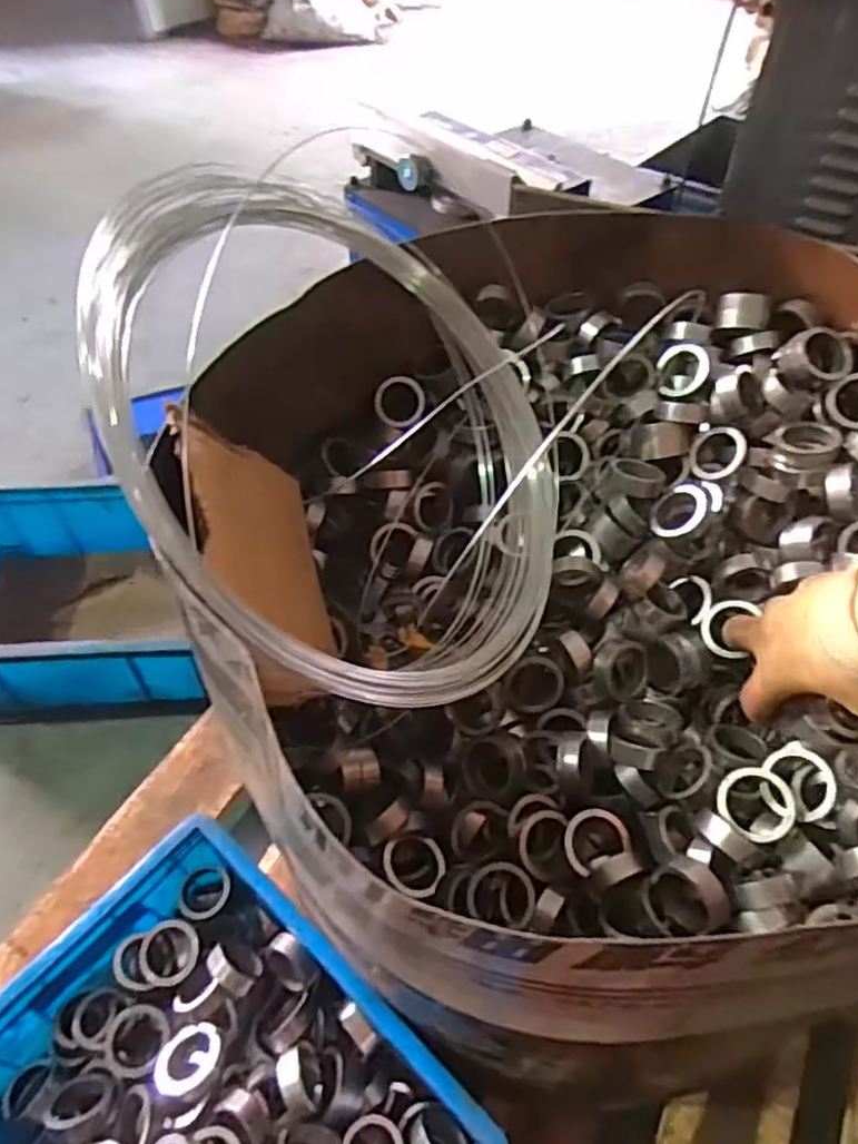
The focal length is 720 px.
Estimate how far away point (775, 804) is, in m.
0.456
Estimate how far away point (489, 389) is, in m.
0.456
